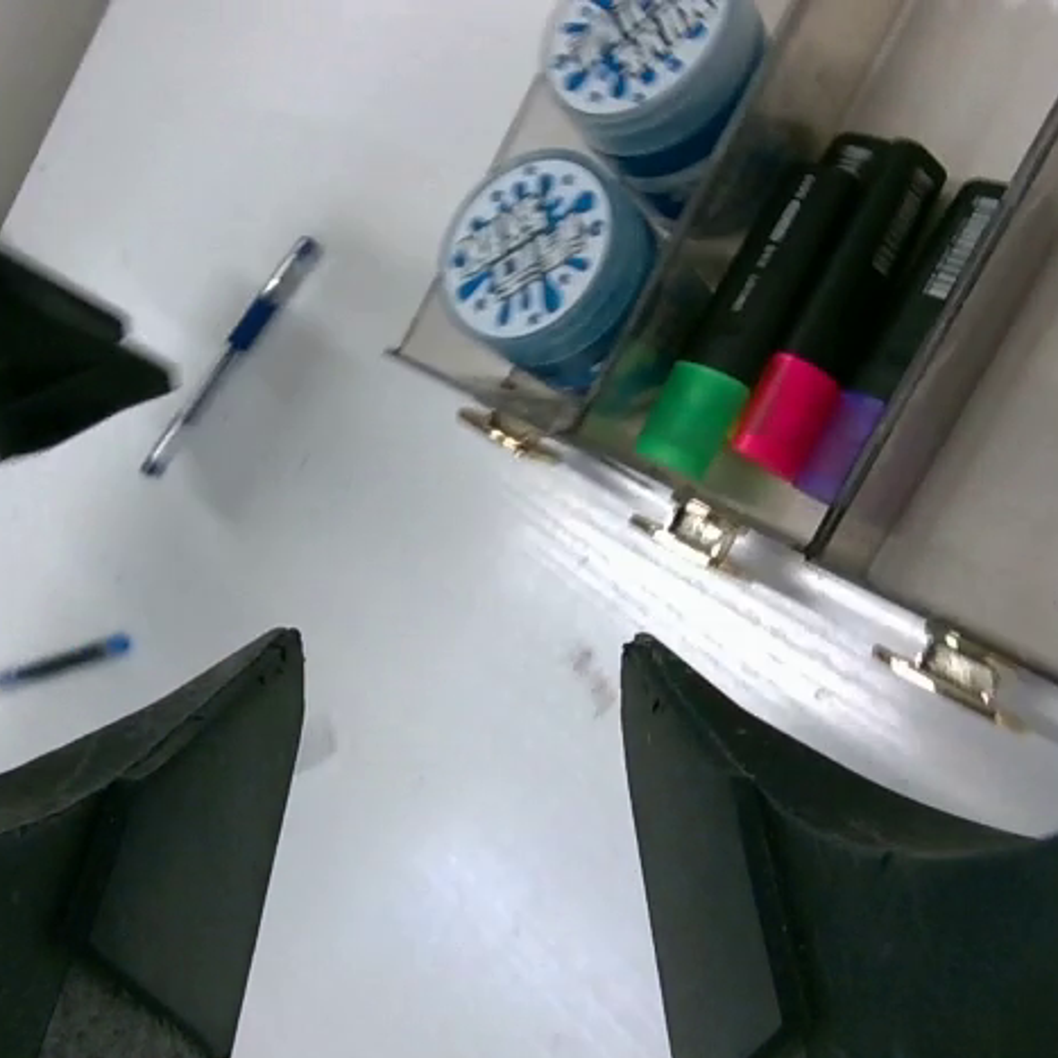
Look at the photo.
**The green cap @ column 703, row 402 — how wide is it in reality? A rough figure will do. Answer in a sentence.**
I'd estimate 24 mm.

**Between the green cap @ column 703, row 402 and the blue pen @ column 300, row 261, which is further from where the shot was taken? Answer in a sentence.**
The blue pen is further away.

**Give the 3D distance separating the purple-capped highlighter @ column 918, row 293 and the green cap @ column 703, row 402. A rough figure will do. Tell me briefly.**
Just about 70 mm.

